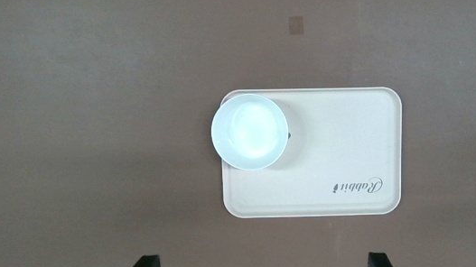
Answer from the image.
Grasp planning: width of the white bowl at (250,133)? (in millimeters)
120 mm
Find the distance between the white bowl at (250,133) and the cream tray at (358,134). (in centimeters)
18 cm
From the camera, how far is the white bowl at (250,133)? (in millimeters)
580 mm
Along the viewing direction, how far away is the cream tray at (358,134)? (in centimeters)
60 cm
